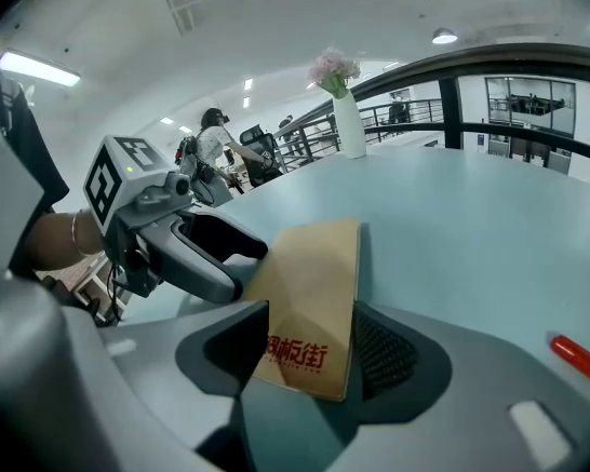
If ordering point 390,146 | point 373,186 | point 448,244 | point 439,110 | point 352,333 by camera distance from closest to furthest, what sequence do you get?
1. point 352,333
2. point 448,244
3. point 373,186
4. point 390,146
5. point 439,110

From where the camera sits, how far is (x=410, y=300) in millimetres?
96

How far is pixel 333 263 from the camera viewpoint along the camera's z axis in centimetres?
12.5

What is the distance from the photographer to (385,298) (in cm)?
10.6

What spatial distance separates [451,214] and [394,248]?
0.09 meters

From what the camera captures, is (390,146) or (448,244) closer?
(448,244)

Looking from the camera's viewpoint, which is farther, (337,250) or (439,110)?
(439,110)

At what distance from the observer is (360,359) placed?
0.08 m

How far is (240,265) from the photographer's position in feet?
0.71

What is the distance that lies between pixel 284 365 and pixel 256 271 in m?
0.11

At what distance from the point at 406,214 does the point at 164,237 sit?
0.24m

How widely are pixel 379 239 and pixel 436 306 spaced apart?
84mm

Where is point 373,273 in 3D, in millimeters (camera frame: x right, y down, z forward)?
(65, 33, 127)

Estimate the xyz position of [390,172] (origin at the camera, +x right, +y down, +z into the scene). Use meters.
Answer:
(0.187, -0.125, 0.274)

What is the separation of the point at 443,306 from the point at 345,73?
491mm

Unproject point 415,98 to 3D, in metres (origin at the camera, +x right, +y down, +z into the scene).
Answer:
(3.343, -3.873, 2.962)

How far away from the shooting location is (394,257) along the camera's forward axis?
0.13 meters

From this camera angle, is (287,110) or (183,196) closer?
(183,196)

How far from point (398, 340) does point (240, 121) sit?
5.96 m

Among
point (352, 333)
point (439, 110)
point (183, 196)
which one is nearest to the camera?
point (352, 333)

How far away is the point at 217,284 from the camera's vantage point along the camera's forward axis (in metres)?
0.11

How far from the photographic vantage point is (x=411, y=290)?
0.10 meters

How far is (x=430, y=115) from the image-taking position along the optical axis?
3150mm
